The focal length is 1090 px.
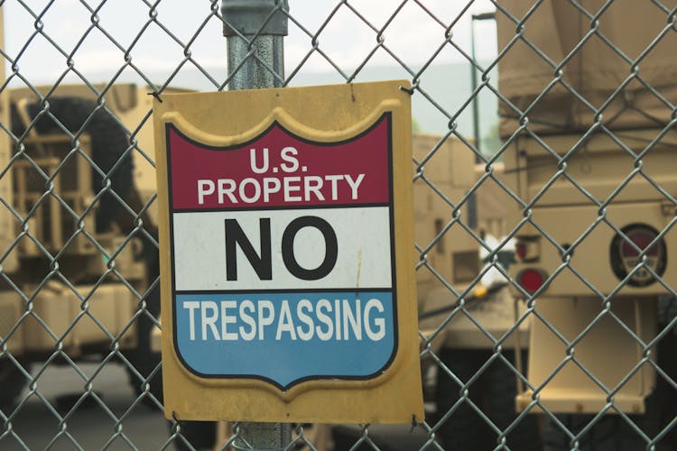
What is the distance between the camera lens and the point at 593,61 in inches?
177

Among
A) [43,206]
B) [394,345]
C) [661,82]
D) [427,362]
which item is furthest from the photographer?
[43,206]

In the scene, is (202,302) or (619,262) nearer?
(202,302)

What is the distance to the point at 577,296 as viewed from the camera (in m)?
4.54

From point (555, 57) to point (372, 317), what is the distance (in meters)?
2.75

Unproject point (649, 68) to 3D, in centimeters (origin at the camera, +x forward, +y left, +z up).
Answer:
(428, -122, 62)

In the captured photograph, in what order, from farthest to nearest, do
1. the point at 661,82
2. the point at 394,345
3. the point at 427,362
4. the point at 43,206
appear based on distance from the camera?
the point at 43,206 > the point at 427,362 > the point at 661,82 > the point at 394,345

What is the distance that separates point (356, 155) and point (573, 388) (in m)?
3.07

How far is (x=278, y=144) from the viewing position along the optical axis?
192 centimetres

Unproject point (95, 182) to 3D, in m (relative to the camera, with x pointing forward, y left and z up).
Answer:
(8.95, 1.99, 0.35)

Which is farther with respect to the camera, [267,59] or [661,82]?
[661,82]

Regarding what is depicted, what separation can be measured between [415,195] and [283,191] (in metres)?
5.14

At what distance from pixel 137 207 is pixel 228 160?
24.8 feet

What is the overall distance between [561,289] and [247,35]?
2739 millimetres

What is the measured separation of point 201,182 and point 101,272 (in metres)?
7.70

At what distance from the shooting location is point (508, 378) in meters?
6.50

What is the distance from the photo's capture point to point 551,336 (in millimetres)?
4797

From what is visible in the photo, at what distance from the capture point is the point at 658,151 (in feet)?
14.2

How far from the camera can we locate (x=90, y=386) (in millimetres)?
2459

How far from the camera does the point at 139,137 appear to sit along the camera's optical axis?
9594mm

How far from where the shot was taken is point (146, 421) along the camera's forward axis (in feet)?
29.9

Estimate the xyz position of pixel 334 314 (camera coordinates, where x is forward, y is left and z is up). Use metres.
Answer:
(1.89, 0.01, -0.15)

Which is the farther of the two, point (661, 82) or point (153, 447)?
point (153, 447)
